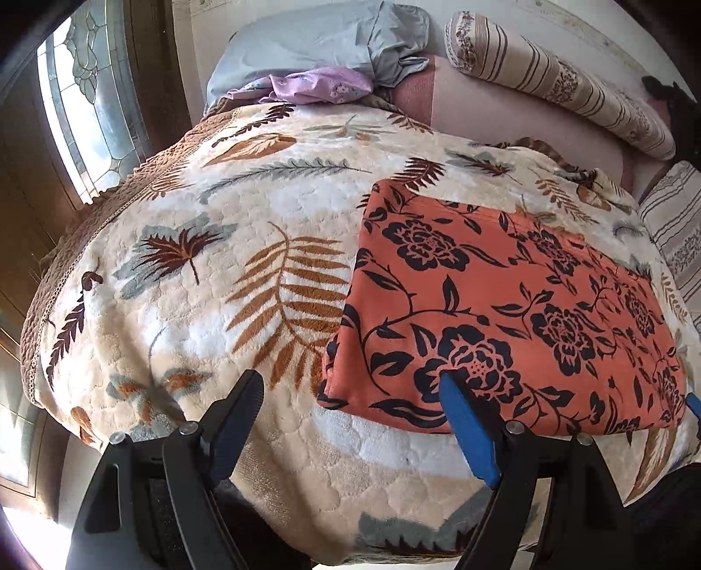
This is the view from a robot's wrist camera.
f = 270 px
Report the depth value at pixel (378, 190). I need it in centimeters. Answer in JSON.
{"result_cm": 26.6}
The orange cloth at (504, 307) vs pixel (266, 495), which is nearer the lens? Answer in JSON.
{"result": "pixel (266, 495)"}
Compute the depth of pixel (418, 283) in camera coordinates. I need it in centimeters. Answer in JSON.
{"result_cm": 19.9}
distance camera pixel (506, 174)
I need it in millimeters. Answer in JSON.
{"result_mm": 396}
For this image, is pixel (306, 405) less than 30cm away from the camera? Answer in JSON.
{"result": true}
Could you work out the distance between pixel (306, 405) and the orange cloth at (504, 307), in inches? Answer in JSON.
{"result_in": 6.6}
